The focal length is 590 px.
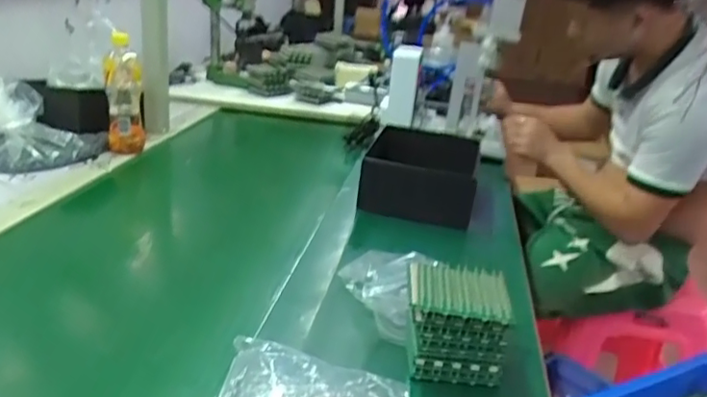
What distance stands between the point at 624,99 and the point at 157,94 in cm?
103.5

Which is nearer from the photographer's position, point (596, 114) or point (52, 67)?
point (52, 67)

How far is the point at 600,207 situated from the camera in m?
1.23

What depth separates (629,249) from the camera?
1.28 metres

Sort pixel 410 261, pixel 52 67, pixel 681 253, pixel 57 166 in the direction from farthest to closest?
pixel 681 253, pixel 52 67, pixel 57 166, pixel 410 261

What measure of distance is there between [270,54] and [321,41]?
0.17 metres

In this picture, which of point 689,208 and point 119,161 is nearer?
point 119,161

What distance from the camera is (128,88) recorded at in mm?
1095

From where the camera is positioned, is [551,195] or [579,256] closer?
[579,256]

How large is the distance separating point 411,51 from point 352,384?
3.075 ft

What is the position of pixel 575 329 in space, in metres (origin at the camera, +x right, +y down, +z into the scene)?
(0.510, 0.301, 1.380)

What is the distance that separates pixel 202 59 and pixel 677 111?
1.33 m

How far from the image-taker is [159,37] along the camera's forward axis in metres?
1.14

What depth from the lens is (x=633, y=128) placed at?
1.23 metres

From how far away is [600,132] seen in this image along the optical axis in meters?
1.62

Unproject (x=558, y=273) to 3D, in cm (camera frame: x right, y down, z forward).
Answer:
(44.7, 16.4, 130.8)

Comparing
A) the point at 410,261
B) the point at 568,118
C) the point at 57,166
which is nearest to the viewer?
the point at 410,261

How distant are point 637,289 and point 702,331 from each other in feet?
0.88

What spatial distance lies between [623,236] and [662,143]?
0.21m

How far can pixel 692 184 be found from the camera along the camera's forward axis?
1.23 m

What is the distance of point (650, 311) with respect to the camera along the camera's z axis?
4.455 ft

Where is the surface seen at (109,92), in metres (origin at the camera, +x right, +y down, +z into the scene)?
(-0.461, -0.199, 1.094)

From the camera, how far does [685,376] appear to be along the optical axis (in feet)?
3.65
